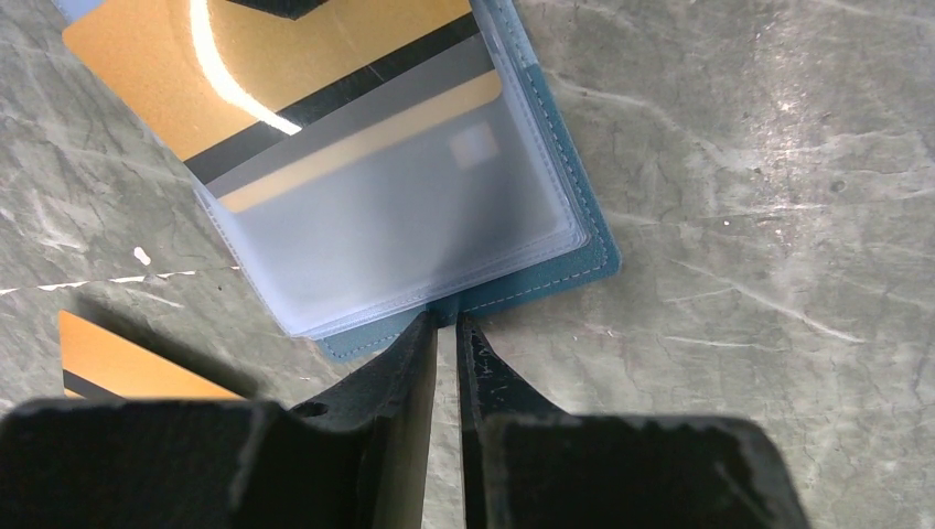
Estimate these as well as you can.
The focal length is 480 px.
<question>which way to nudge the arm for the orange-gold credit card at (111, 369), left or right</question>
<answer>left</answer>
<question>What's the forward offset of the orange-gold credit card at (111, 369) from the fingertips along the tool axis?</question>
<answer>0.3 in</answer>
